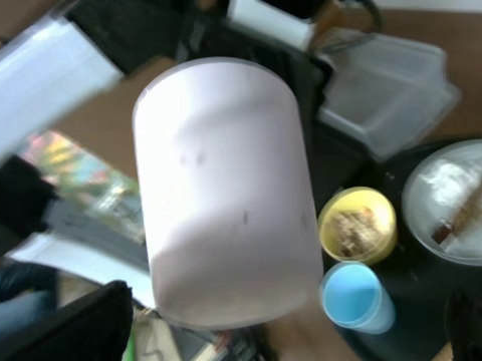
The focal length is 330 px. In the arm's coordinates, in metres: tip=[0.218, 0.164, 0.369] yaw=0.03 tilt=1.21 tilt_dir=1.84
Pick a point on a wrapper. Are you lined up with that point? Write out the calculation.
Wrapper: pixel (471, 210)
Spot straight below the gripper: below the picture
Gap right in the picture: about 0.069 m
Gap up in the picture: about 0.216 m
Picture right, in the arm's axes = (cos(yaw), sin(yaw)) = (cos(0.03), sin(0.03)) = (1.000, 0.030)
Picture up, in the arm's axes = (-sin(yaw), cos(yaw)) = (-0.030, 1.000)
Move = gap right * picture right + gap up * picture up = 0.069 * (1.000, 0.030) + 0.216 * (-0.030, 1.000) = (0.063, 0.218) m
Goal = tip + move = (0.218, 0.164) + (0.063, 0.218) = (0.281, 0.382) m
Distance to move = sqrt(0.063^2 + 0.218^2) = 0.227 m
Lined up (within 0.02 m)? 0.227 >= 0.02, so no
